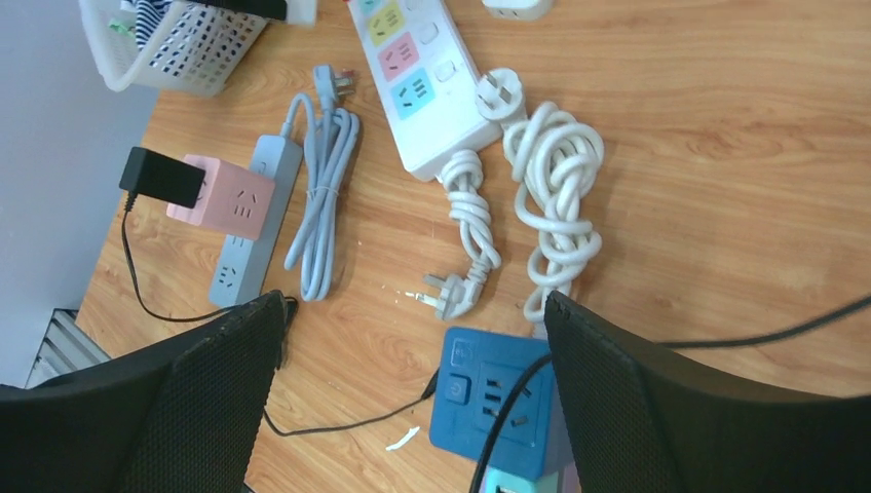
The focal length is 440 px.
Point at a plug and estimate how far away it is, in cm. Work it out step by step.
Location: (500, 100)
Edges: (494, 69), (505, 127)
Size in the image = √((505 - 494)² + (127 - 69)²) = 59 px
Real size ≈ 3.9 cm
Distance from the camera = focal length × real size / size in the image = 440 × 3.9 / 59 = 29.1 cm
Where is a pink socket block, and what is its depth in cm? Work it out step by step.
Location: (231, 207)
Edges: (211, 228), (232, 164)
Size in the image = √((232 - 211)² + (228 - 164)²) = 67 px
Real size ≈ 5.6 cm
Distance from the camera = focal length × real size / size in the image = 440 × 5.6 / 67 = 36.8 cm
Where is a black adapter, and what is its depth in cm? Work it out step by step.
Location: (161, 179)
Edges: (156, 198), (170, 157)
Size in the image = √((170 - 156)² + (198 - 157)²) = 43 px
Real size ≈ 3.4 cm
Distance from the camera = focal length × real size / size in the image = 440 × 3.4 / 43 = 34.8 cm
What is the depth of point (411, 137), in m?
0.339
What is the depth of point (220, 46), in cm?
49.3
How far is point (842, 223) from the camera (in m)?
0.224
